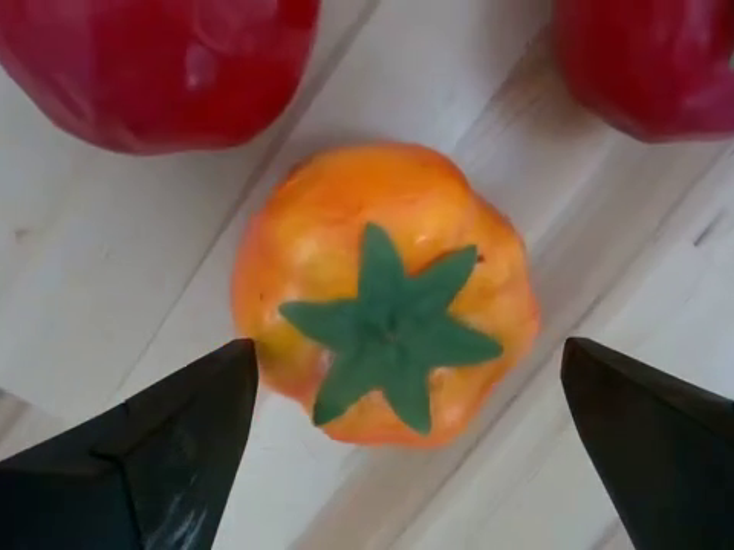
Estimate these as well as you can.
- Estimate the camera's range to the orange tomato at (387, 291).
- 10 centimeters
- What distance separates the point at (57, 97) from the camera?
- 9 centimeters
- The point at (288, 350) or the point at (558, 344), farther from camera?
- the point at (558, 344)
